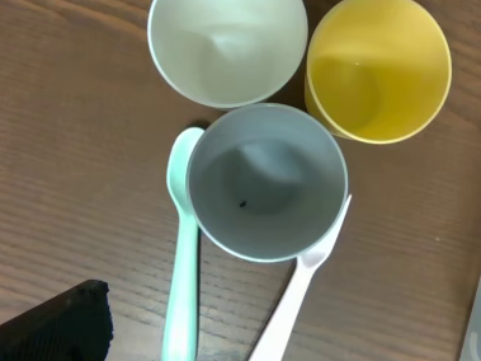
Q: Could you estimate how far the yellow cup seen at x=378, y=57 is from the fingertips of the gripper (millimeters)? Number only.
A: 213
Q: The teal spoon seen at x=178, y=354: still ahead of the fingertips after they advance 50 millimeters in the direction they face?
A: Yep
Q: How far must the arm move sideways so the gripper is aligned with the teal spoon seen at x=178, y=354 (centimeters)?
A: left: 7.9
